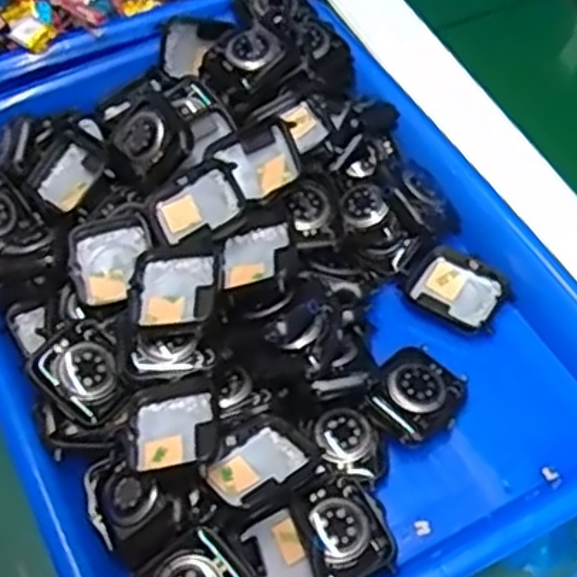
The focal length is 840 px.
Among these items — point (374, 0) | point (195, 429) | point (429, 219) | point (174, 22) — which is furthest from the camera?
point (374, 0)

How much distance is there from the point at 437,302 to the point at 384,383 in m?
0.061

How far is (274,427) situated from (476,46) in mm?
810

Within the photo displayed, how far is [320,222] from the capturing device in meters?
0.394

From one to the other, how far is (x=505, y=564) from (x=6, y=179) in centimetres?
29.3

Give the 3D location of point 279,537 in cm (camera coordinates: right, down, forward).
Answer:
(-0.4, 9.6, 32.2)

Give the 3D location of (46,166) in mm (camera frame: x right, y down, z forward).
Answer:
(-121, -60, 423)

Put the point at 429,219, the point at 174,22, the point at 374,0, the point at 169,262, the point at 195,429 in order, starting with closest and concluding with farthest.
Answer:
the point at 195,429 → the point at 169,262 → the point at 429,219 → the point at 174,22 → the point at 374,0

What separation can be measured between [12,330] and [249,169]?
0.131 m

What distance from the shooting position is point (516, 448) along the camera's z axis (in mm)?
359

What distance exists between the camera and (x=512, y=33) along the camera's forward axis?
102.5 centimetres

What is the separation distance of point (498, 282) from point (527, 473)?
9.5 cm

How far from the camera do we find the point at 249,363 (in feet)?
1.130

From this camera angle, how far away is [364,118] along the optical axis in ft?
1.392

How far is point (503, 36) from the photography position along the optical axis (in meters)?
1.029

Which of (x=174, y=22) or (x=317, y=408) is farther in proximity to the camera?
(x=174, y=22)

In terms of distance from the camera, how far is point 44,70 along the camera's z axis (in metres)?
0.469

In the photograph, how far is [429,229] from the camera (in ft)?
1.309

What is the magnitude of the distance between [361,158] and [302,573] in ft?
0.700

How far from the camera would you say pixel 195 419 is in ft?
1.099

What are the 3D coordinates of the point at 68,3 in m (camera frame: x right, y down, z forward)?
(-0.124, -0.160, 0.483)

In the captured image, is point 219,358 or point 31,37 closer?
point 219,358

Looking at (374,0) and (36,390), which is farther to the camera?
(374,0)
